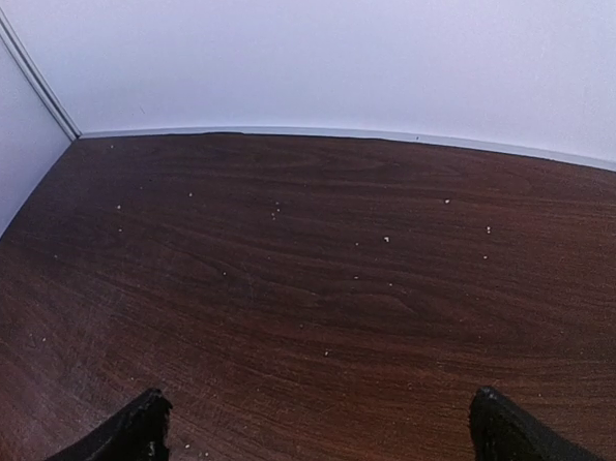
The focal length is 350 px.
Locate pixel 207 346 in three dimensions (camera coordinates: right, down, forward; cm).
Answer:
(-10.2, 11.9, 33.5)

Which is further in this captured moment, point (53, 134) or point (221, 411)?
point (53, 134)

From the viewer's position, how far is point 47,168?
710mm

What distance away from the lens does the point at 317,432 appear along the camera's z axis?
0.872 feet

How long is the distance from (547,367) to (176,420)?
351 millimetres

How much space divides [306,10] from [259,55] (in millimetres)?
103

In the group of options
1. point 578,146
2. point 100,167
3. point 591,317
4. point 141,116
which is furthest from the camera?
point 141,116

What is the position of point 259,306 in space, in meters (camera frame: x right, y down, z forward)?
(-0.050, 0.078, 0.352)

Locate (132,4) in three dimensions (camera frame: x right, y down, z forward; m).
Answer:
(-0.279, -0.354, 0.425)

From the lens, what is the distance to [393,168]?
42.7cm

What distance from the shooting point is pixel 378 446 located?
0.248 metres

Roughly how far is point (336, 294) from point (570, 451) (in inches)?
11.58

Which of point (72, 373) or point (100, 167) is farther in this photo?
point (100, 167)

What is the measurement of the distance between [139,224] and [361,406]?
1.260 feet

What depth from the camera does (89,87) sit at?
608 mm

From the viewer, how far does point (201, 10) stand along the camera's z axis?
1.357 feet

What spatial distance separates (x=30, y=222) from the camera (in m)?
0.559

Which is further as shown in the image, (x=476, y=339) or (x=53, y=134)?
(x=53, y=134)

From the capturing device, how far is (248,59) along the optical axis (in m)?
0.461

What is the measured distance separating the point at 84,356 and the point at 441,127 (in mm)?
556

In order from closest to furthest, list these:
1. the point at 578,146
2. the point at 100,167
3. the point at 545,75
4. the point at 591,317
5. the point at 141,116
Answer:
1. the point at 591,317
2. the point at 545,75
3. the point at 578,146
4. the point at 100,167
5. the point at 141,116

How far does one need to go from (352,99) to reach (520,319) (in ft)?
1.153

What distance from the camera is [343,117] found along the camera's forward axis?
1.619 feet
